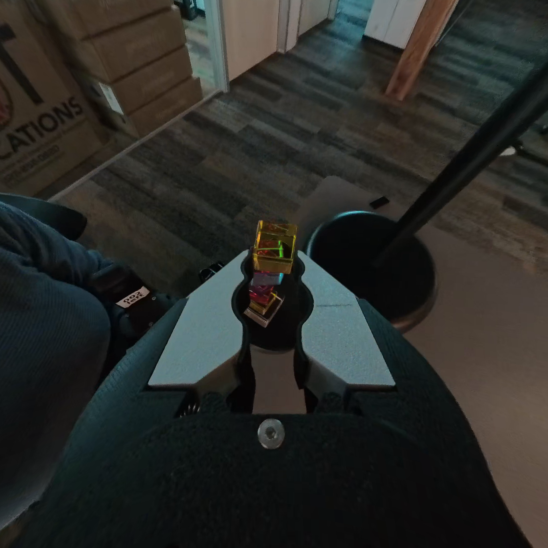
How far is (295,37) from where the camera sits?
2457 mm

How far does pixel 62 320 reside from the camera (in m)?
0.320

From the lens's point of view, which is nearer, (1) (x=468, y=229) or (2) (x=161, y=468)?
(2) (x=161, y=468)

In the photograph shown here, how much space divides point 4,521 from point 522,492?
2.094 feet

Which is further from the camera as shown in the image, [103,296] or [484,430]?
[484,430]

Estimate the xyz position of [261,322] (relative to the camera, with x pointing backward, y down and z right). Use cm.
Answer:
(-27.8, 5.8, -1.5)

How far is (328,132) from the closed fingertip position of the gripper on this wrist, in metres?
2.197

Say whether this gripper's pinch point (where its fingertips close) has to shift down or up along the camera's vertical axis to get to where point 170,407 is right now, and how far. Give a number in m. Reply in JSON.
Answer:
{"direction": "down", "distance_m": 0.048}

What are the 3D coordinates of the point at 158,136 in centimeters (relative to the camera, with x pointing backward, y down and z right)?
(-175.8, -104.8, -88.3)

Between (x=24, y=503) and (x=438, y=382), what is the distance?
0.483 meters

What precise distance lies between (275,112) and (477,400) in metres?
2.324

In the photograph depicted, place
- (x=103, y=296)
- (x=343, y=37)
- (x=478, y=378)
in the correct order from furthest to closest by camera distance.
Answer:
(x=343, y=37) > (x=478, y=378) > (x=103, y=296)

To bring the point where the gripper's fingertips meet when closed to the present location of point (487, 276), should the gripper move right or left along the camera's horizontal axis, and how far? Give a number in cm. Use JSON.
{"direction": "right", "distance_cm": 41.1}

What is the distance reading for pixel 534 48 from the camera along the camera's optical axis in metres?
2.997

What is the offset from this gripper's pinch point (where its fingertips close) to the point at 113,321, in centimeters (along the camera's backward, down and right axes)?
(-25.6, 9.8, -28.6)

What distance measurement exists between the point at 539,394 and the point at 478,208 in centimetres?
184.6

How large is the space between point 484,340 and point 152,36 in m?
2.236

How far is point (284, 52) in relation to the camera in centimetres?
246.1

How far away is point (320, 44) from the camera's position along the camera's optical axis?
8.554 feet

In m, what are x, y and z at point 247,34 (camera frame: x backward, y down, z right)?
(-2.020, -2.105, -0.232)

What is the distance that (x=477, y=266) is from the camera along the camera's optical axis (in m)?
0.451

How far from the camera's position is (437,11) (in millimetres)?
1708

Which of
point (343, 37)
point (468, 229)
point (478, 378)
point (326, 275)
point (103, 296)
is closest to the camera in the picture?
point (326, 275)

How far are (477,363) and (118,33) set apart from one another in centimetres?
215.2

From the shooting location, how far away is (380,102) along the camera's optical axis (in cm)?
219.2

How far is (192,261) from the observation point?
1.328 metres
